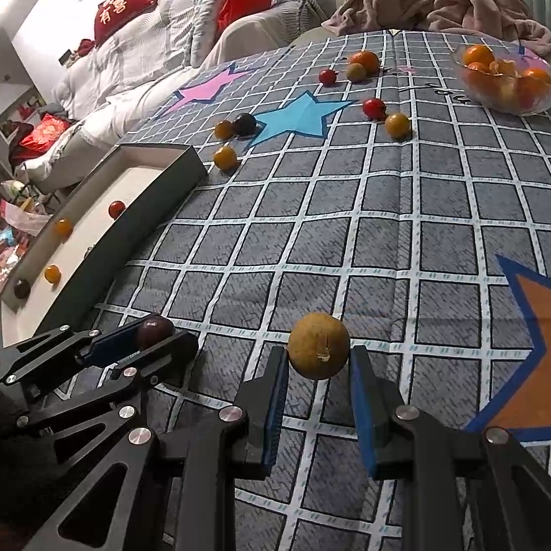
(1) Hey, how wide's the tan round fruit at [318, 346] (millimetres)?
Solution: 25 millimetres
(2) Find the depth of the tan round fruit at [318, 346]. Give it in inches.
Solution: I'd say 4.3 inches.
